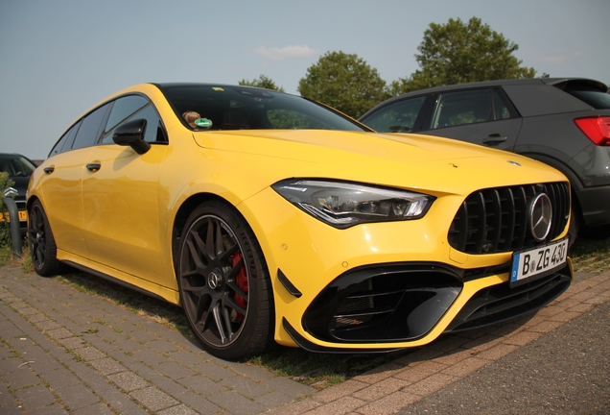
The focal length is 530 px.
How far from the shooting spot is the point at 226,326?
2857 mm

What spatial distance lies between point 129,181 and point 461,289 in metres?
2.29

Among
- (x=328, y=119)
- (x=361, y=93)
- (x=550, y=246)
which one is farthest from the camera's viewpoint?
(x=361, y=93)

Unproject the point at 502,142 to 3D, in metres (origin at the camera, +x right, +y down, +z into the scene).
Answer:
(1.87, -0.61, 5.00)

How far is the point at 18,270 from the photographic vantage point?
6.05m

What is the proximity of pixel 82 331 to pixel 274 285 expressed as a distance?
1.75m

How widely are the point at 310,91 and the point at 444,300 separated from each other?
57.0 meters

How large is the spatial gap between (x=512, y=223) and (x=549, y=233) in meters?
0.41

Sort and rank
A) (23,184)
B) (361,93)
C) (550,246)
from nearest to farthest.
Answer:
(550,246) → (23,184) → (361,93)

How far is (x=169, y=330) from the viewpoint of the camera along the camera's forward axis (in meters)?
3.48

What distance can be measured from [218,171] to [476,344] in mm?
1683

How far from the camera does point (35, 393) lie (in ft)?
8.41

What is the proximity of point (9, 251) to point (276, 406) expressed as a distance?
5.79 meters

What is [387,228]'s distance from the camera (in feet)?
7.59

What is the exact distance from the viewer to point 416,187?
94.0 inches

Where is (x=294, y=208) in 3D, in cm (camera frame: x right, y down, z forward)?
(-5, 1, 240)

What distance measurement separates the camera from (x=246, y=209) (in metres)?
2.60

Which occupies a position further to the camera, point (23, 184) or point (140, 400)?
point (23, 184)

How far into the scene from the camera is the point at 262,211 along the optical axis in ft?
8.29

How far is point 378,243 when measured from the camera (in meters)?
2.27

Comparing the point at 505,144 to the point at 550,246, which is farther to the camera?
the point at 505,144

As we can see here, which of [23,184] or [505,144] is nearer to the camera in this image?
[505,144]

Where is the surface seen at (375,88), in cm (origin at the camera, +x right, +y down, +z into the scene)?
(779, -1308, 5816)
